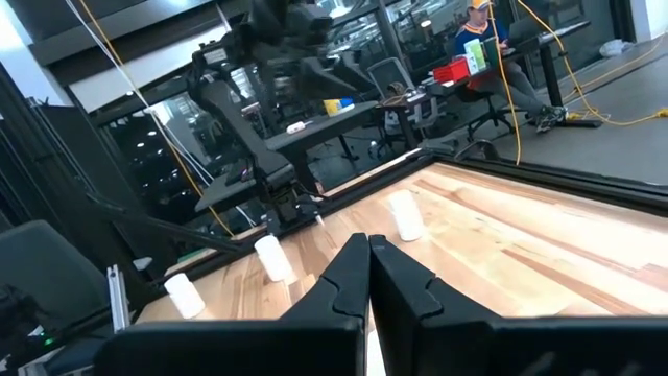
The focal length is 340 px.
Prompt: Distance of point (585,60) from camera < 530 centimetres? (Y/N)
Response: Y

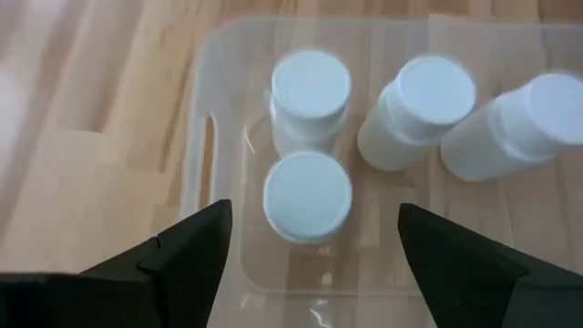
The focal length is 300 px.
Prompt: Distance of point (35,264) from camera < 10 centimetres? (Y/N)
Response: N

